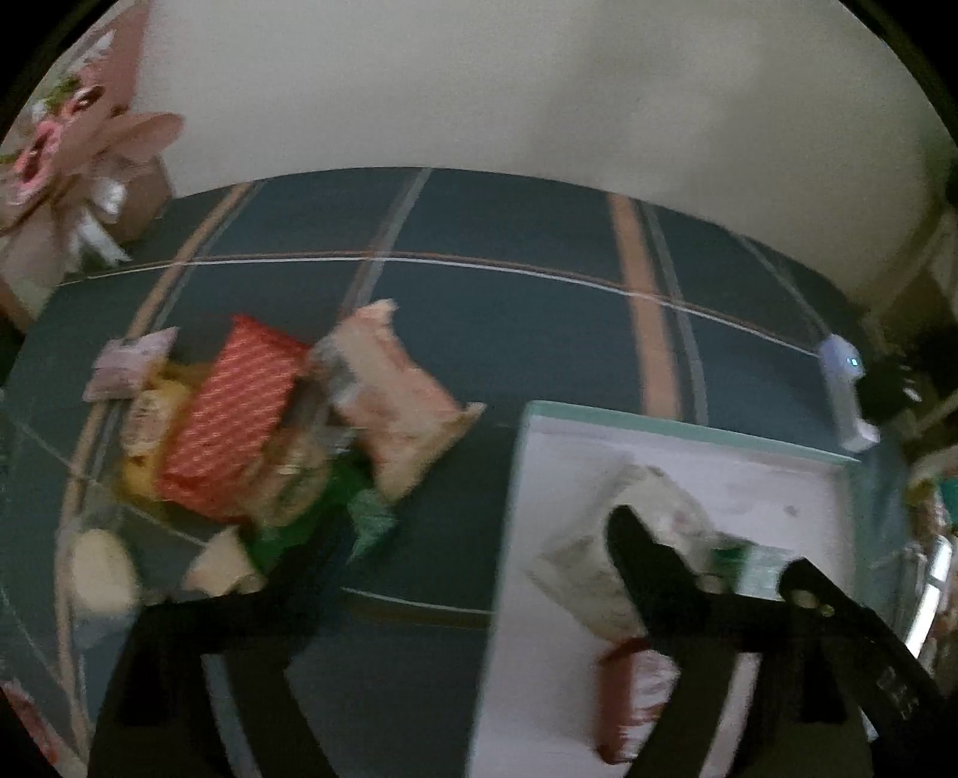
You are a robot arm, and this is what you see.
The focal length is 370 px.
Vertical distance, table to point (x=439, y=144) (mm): 29
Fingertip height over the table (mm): 55
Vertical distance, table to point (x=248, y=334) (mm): 30
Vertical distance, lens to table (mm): 188
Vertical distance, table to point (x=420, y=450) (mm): 25
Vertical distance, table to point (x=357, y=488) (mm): 25
